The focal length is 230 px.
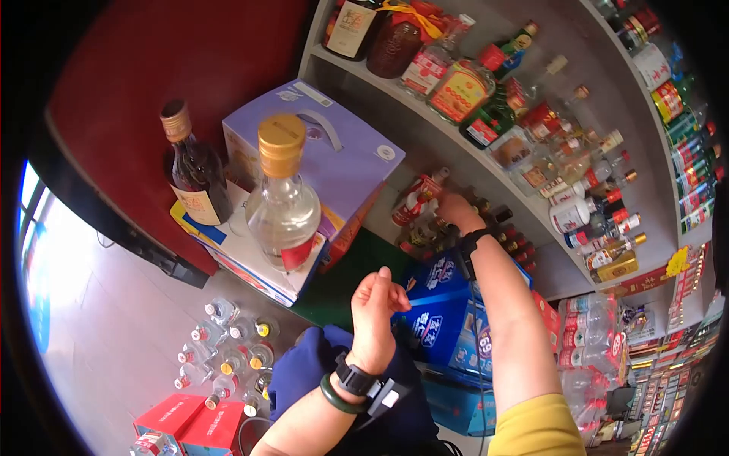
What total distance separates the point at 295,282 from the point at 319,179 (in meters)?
0.150

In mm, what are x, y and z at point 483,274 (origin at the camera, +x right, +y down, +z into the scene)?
(168, 59, 332)

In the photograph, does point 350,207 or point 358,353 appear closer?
point 358,353

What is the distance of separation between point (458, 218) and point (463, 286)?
5.56 inches

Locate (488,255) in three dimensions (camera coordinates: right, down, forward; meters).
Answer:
(0.174, 0.029, 0.327)

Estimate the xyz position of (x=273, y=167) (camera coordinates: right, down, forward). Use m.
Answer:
(-0.063, -0.042, 0.129)

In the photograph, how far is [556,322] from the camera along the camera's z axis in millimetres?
507

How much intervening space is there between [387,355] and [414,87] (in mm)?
413

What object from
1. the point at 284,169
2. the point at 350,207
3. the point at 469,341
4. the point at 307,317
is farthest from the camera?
the point at 307,317

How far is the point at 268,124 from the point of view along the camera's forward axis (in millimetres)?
114

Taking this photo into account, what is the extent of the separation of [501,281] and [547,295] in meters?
0.663

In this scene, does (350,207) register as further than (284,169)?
Yes

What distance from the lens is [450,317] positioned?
0.430 meters

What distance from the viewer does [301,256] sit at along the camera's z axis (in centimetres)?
27.4

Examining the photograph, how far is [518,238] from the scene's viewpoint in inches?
29.61

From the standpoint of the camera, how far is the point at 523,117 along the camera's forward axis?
402 mm

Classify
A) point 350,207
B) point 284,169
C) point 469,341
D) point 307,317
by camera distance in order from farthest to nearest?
point 307,317, point 469,341, point 350,207, point 284,169

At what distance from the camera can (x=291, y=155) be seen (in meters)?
0.126

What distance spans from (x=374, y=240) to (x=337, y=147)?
436 mm

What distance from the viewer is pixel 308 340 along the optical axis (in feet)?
1.131

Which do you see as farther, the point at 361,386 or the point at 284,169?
the point at 361,386

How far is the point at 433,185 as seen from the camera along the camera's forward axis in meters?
0.729

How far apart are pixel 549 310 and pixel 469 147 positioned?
51.4cm
